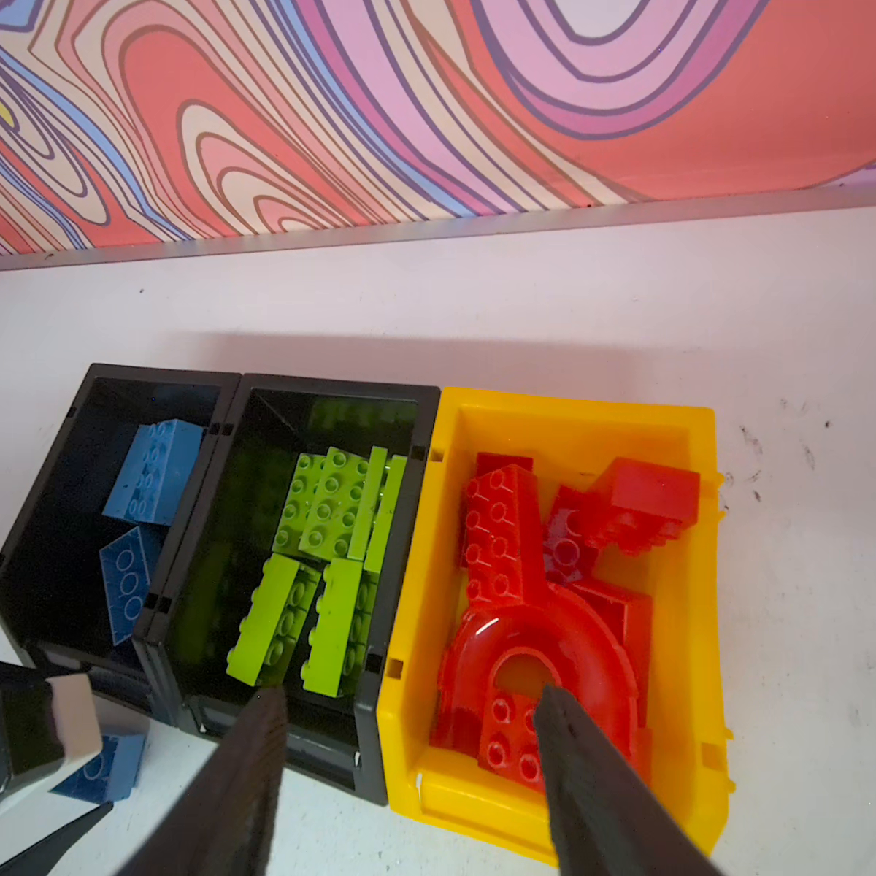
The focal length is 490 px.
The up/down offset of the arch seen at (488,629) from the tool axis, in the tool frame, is 9.7 centimetres down.
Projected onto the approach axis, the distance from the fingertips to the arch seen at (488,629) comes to 11.0 centimetres.
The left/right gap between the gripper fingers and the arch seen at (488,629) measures 4.2 centimetres right.
